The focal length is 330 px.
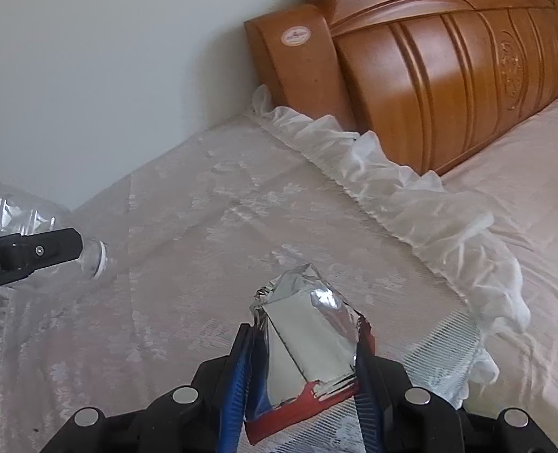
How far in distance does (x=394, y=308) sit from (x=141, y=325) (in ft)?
0.880

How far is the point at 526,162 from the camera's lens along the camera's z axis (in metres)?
0.789

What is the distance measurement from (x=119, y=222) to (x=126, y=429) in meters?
0.499

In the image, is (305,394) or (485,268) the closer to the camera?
(305,394)

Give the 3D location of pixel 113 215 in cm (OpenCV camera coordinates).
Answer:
(-28.8, -2.4, 53.0)

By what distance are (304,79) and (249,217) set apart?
325 millimetres

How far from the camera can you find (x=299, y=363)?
0.105m

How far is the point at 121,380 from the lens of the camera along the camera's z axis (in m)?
0.295

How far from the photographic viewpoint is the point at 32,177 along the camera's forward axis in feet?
1.759

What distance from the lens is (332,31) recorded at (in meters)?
0.568

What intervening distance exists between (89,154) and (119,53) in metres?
0.205

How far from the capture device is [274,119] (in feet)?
1.923

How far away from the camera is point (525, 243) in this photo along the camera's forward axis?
2.013 feet

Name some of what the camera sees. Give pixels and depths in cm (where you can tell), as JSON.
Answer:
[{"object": "crumpled snack bag", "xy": [309, 344], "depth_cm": 11.1}, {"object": "lace cloth", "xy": [193, 220]}, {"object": "wooden headboard", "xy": [452, 58], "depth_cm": 66.9}]

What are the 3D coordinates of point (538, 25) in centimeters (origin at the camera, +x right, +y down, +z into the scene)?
(92.6, -77.2, 76.9)

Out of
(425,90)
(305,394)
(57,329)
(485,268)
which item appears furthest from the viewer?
(425,90)

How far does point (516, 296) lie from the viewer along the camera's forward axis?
9.98 inches

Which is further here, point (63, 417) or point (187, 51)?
point (187, 51)
